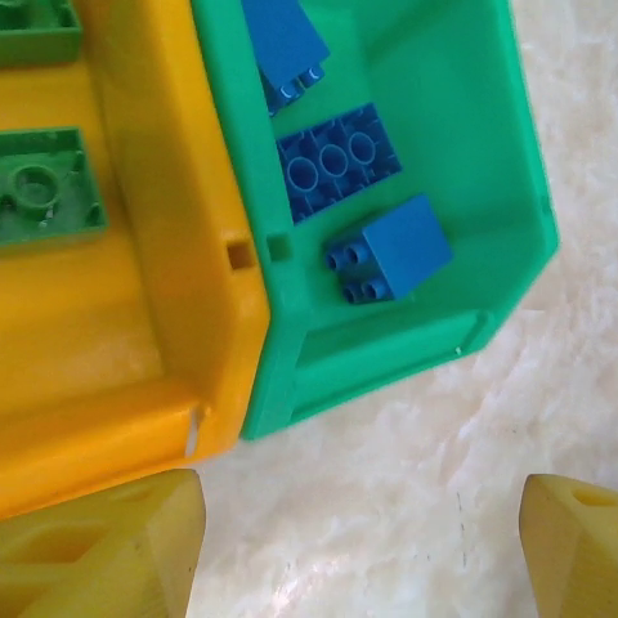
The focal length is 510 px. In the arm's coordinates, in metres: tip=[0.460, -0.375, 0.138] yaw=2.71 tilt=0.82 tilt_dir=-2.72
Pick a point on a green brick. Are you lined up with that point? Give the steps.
Green brick: pixel (25, 183)
Spot straight below the gripper: (218, 450)
Offset right in the picture ≈ -0.056 m
Offset up in the picture ≈ 0.078 m
Picture right, in the arm's axes = (cos(yaw), sin(yaw)) = (cos(2.71), sin(2.71)) = (-0.908, 0.418)
Picture up, in the arm's axes = (-sin(yaw), cos(yaw)) = (-0.418, -0.908)
Move = offset right · picture right + offset up · picture up = -0.056 · (-0.908, 0.418) + 0.078 · (-0.418, -0.908) = (0.018, -0.094) m
New position = tip + move = (0.460, -0.375) + (0.018, -0.094) = (0.478, -0.469) m
Distance to move = √(0.018² + (-0.094)²) = 0.096 m
Lined up (within 0.02 m)? 0.096 ≥ 0.02, so no
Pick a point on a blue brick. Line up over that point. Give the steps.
Blue brick: pixel (388, 256)
Spot straight below the gripper: (218, 450)
Offset right in the picture ≈ 0.066 m
Offset up in the picture ≈ 0.070 m
Picture right, in the arm's axes = (cos(yaw), sin(yaw)) = (cos(2.71), sin(2.71)) = (-0.908, 0.418)
Picture up, in the arm's axes = (-sin(yaw), cos(yaw)) = (-0.418, -0.908)
Move = offset right · picture right + offset up · picture up = 0.066 · (-0.908, 0.418) + 0.070 · (-0.418, -0.908) = (-0.089, -0.036) m
New position = tip + move = (0.460, -0.375) + (-0.089, -0.036) = (0.371, -0.411) m
Distance to move = √((-0.089)² + (-0.036)²) = 0.096 m
Lined up already (within 0.02 m)? 0.096 ≥ 0.02, so no
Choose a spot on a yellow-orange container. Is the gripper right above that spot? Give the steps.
Yellow-orange container: pixel (107, 350)
Spot straight below the gripper: (218, 450)
Offset right in the picture ≈ -0.029 m
Offset up in the picture ≈ 0.031 m
Picture right, in the arm's axes = (cos(yaw), sin(yaw)) = (cos(2.71), sin(2.71)) = (-0.908, 0.418)
Picture up, in the arm's axes = (-sin(yaw), cos(yaw)) = (-0.418, -0.908)
Move = offset right · picture right + offset up · picture up = -0.029 · (-0.908, 0.418) + 0.031 · (-0.418, -0.908) = (0.013, -0.040) m
New position = tip + move = (0.460, -0.375) + (0.013, -0.040) = (0.473, -0.415) m
Distance to move = √(0.013² + (-0.040)²) = 0.042 m
Lined up (within 0.02 m)? 0.042 ≥ 0.02, so no
